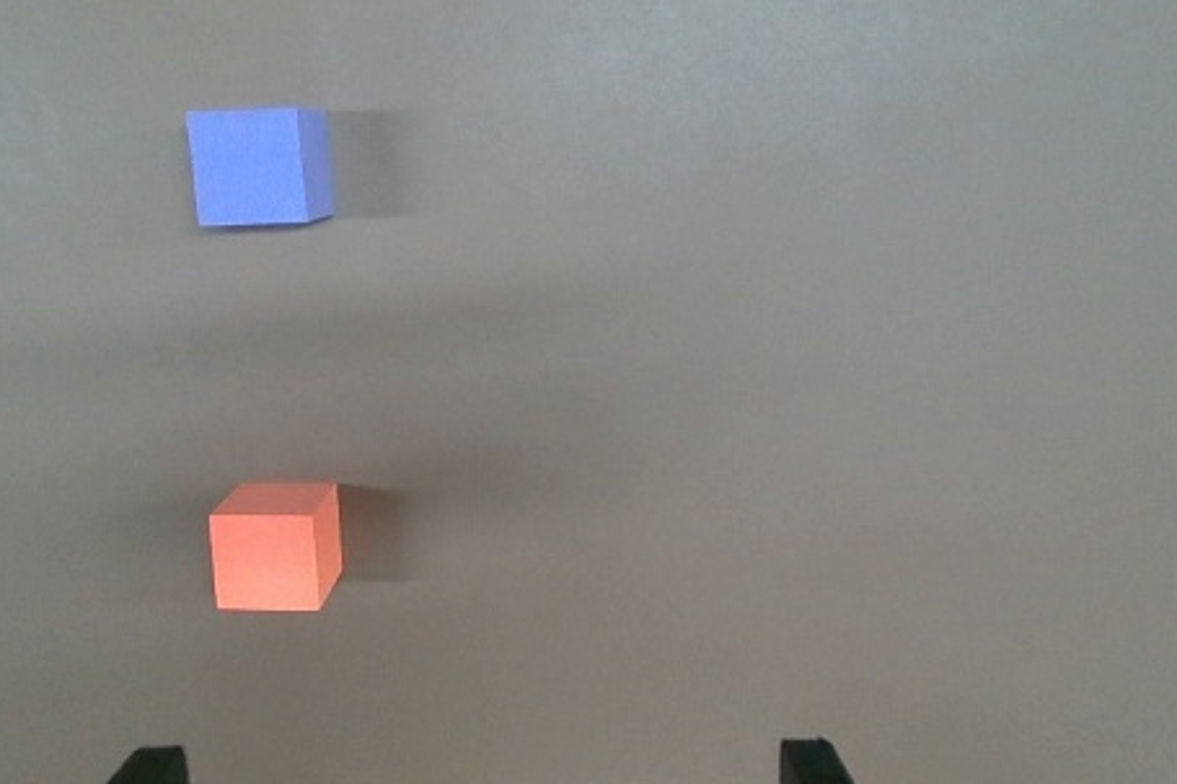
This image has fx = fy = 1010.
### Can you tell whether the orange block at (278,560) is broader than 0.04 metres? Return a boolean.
True

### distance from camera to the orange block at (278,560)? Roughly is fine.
0.59 metres

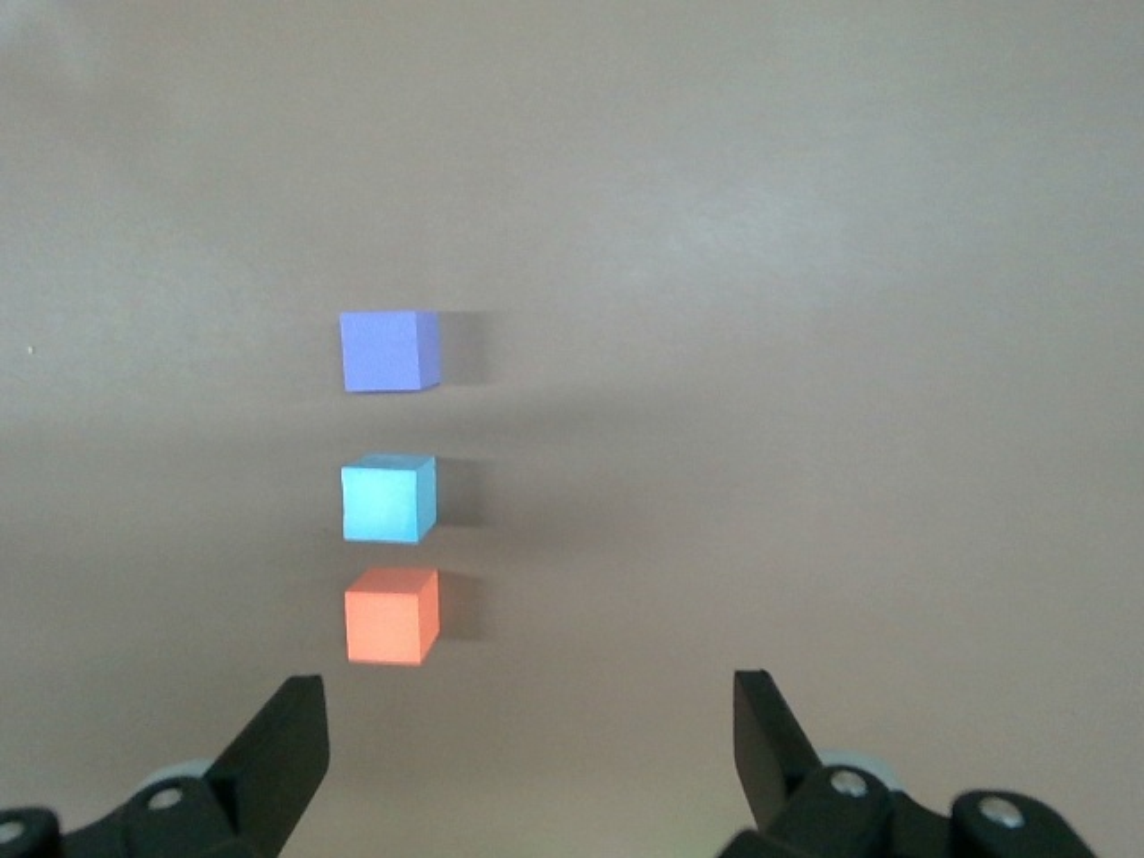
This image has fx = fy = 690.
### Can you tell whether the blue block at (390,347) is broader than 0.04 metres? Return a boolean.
True

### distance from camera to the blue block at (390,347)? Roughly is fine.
0.52 metres

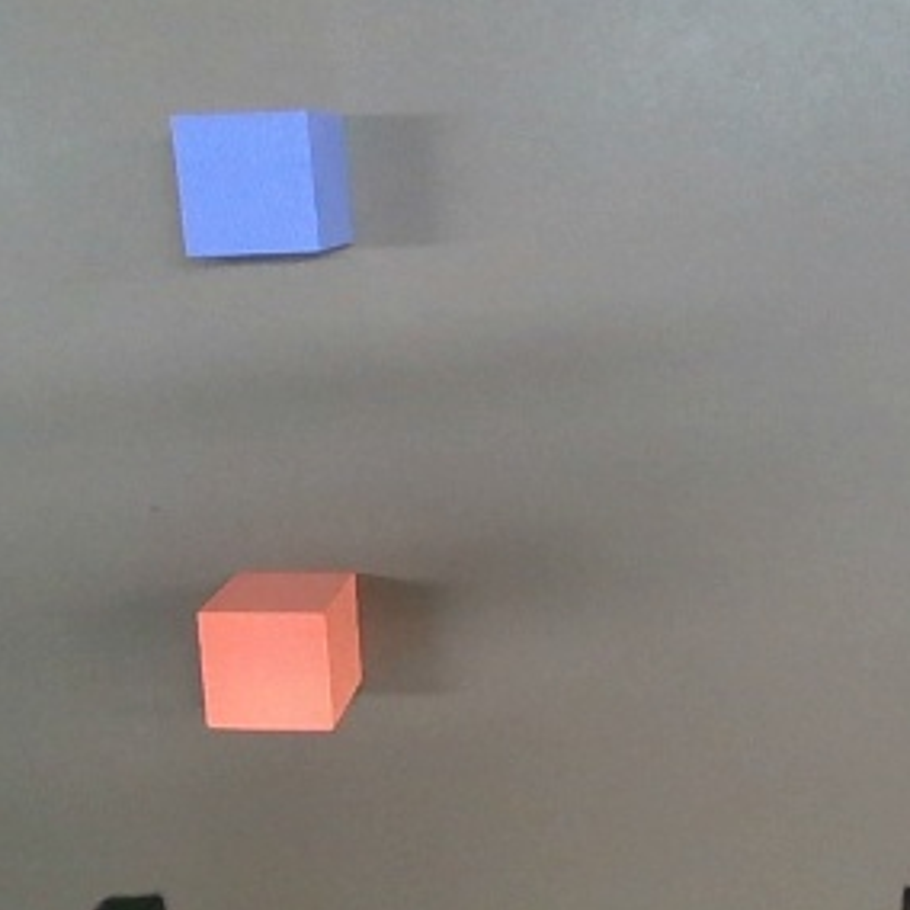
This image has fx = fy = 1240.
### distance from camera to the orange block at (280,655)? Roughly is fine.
0.59 metres

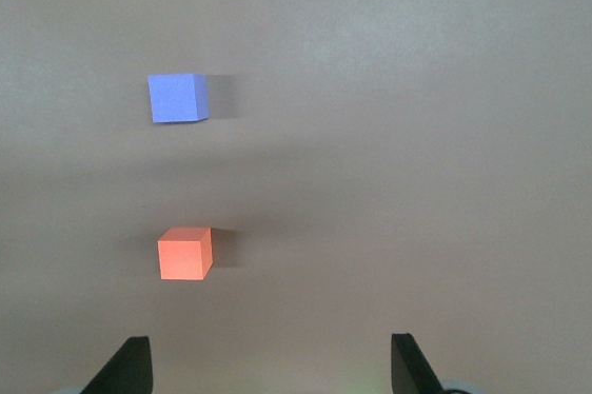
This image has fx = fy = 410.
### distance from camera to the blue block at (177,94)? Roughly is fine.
0.52 metres

